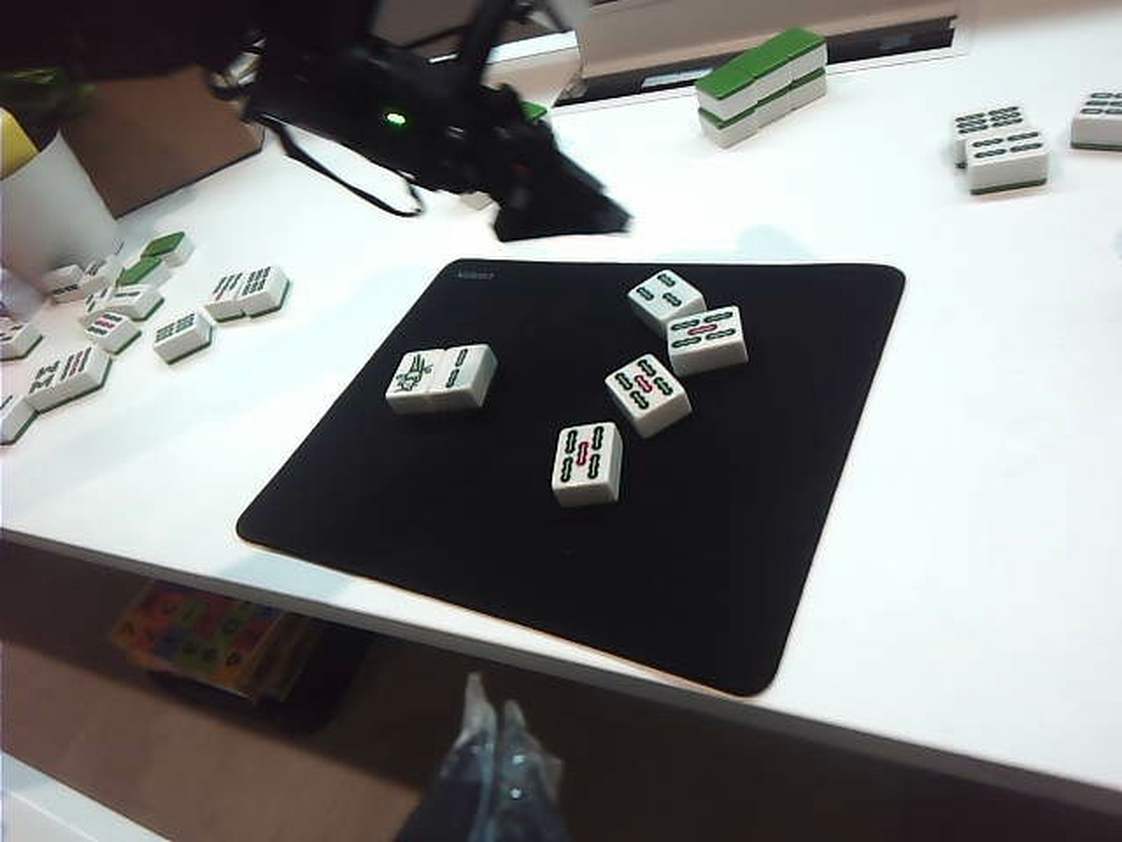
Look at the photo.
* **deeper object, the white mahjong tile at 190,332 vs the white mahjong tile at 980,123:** The white mahjong tile at 190,332.
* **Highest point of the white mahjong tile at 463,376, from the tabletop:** 2.6cm.
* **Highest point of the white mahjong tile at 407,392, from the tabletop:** 2.6cm.
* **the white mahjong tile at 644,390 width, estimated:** 4.6cm.
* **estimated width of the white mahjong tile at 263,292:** 4.7cm.
